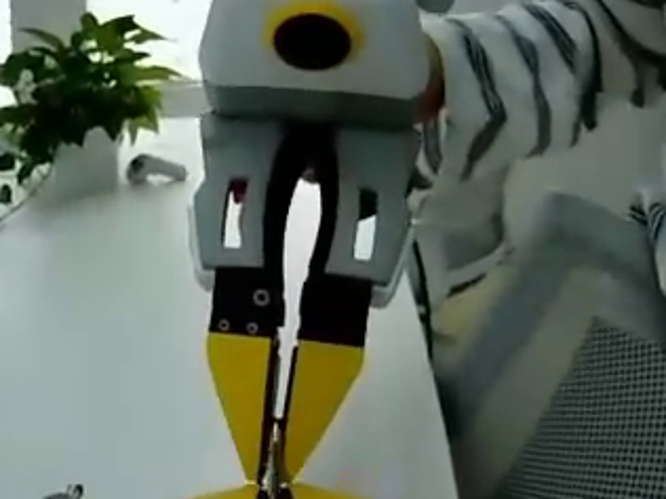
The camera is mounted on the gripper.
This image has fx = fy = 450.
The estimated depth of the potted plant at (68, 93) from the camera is 0.681 m.
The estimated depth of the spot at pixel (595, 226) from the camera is 0.235 m.
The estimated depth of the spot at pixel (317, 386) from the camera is 0.130 m.
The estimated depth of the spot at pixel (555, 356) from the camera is 0.259 m.
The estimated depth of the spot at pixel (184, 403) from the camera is 0.281 m.
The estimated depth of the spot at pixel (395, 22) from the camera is 0.118 m.
